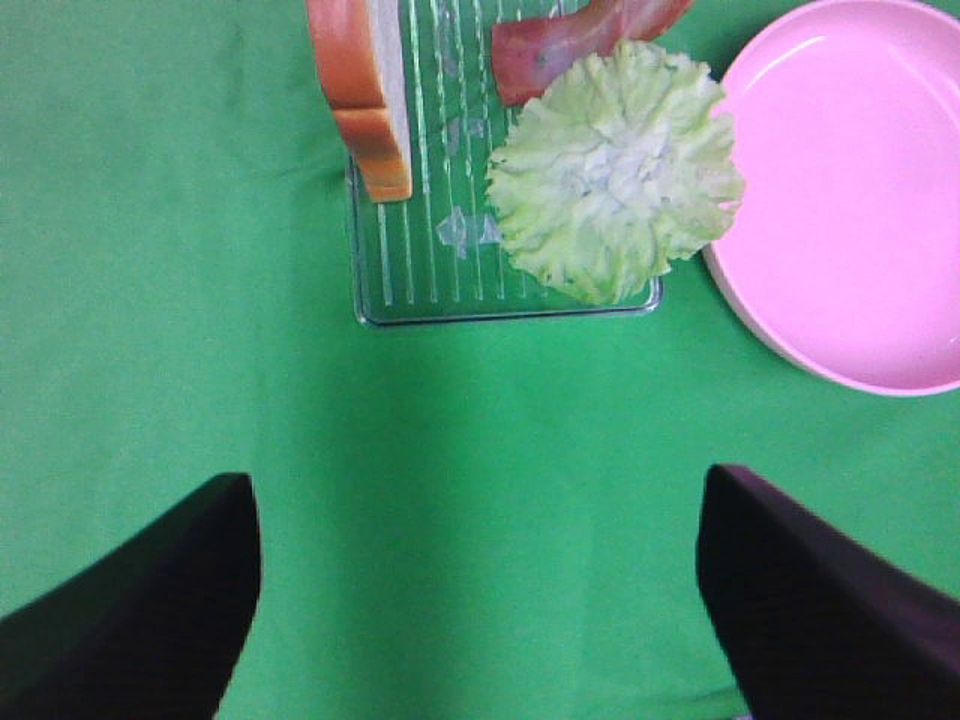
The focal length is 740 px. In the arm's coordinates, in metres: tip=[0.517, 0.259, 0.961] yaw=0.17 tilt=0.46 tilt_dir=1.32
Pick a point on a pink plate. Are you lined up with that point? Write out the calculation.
Pink plate: pixel (837, 255)
Spot straight below the gripper: (367, 421)
Gap right in the image ≈ 0.245 m
Gap up in the image ≈ 0.088 m
Image right, in the arm's axes = (cos(yaw), sin(yaw)) = (cos(0.17), sin(0.17)) = (0.986, 0.169)
Image up, in the arm's axes = (-sin(yaw), cos(yaw)) = (-0.169, 0.986)
Move = gap right * image right + gap up * image up = 0.245 * (0.986, 0.169) + 0.088 * (-0.169, 0.986) = (0.227, 0.128) m
New position = tip + move = (0.517, 0.259) + (0.227, 0.128) = (0.744, 0.387) m
Length of the move = sqrt(0.227^2 + 0.128^2) = 0.261 m
Lined up (within 0.02 m)? 0.261 >= 0.02, so no
